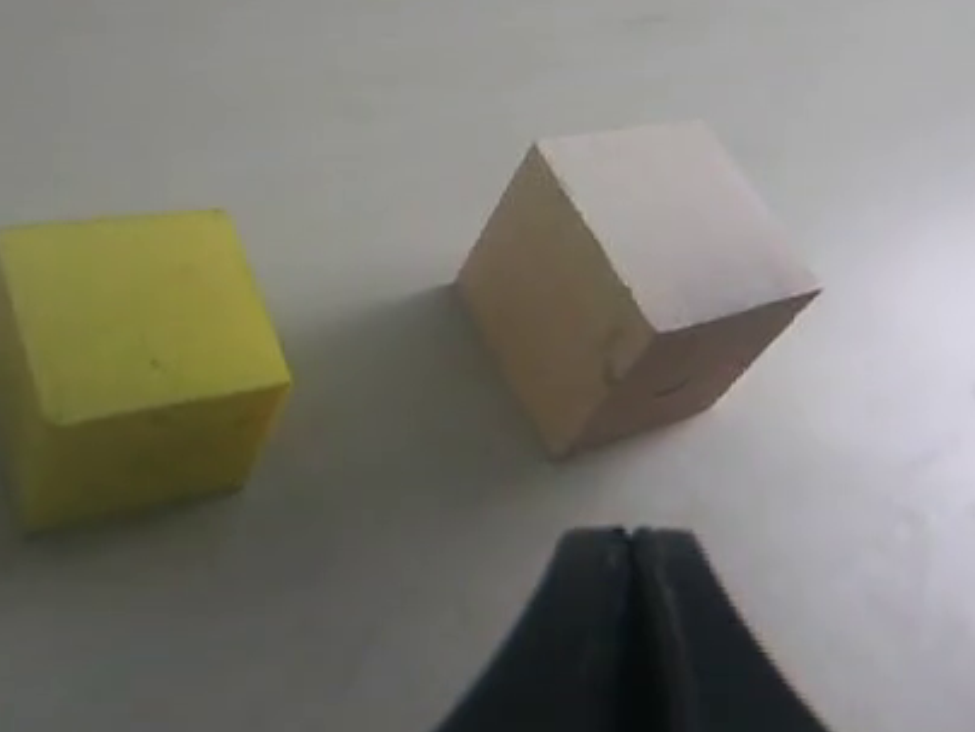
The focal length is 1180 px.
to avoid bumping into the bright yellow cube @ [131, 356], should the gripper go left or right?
right
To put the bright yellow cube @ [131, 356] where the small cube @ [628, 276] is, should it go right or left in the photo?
right
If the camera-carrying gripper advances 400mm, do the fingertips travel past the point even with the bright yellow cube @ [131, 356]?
Yes.
